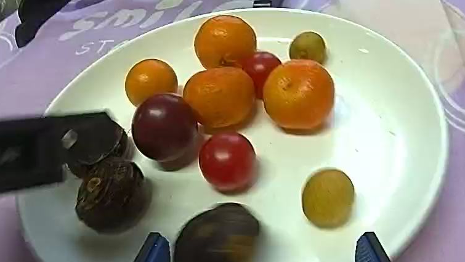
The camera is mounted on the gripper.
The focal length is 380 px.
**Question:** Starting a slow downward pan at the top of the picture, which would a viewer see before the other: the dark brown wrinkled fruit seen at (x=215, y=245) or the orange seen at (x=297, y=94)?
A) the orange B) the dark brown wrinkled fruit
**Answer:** A) the orange

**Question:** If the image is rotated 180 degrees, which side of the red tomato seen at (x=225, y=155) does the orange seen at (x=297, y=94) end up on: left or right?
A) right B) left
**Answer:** B) left

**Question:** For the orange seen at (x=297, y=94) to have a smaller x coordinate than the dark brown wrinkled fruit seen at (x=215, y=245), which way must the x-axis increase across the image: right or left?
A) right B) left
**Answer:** B) left

